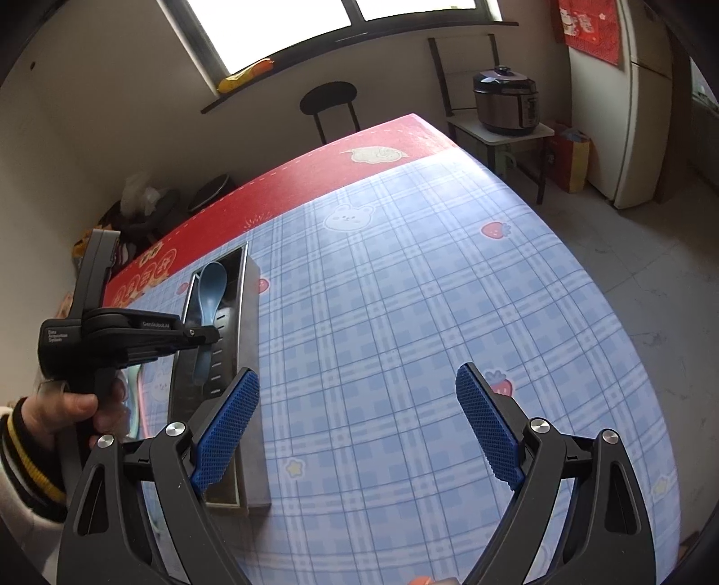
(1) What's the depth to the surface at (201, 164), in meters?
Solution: Approx. 1.056 meters.
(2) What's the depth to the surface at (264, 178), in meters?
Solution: Approx. 0.517 meters.
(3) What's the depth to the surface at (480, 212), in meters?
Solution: Approx. 0.266 meters.
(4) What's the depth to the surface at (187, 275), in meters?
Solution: Approx. 0.409 meters.
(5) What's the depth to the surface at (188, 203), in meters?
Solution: Approx. 1.169 meters.
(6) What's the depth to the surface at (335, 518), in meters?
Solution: Approx. 0.153 meters.
